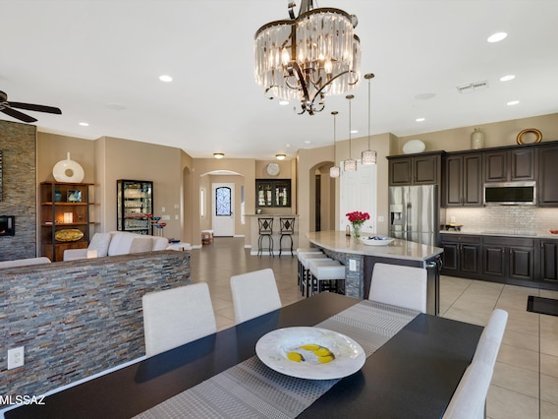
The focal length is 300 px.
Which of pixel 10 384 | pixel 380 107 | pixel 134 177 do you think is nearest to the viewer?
pixel 10 384

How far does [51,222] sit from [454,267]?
26.4 feet

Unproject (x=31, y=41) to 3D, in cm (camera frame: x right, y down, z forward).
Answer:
(-236, -160, 282)

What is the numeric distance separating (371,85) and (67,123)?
18.0 ft

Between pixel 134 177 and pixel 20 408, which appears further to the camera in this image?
pixel 134 177

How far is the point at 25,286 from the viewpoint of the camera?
202 cm

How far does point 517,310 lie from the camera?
3930 mm

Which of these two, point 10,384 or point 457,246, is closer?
point 10,384

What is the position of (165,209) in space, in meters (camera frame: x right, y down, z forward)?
(-2.92, 0.01, 7.65)

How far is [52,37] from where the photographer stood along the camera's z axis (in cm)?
276

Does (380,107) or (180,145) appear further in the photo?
(180,145)

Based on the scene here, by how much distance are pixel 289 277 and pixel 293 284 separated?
53 cm

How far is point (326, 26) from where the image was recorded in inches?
61.9

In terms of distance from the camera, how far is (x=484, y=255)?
17.5 feet

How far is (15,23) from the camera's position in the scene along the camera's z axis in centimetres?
253

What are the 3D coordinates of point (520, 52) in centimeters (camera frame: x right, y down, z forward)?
(245, -160, 308)

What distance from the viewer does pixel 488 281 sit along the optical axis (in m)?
5.29

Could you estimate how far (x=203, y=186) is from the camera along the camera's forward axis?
12434 mm

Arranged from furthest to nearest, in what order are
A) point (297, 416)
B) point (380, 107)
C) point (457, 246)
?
point (457, 246) → point (380, 107) → point (297, 416)

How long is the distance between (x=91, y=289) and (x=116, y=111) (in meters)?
3.61

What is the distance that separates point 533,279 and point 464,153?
240 cm

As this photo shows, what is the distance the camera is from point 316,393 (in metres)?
1.02

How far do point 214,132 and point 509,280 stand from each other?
6.11 metres
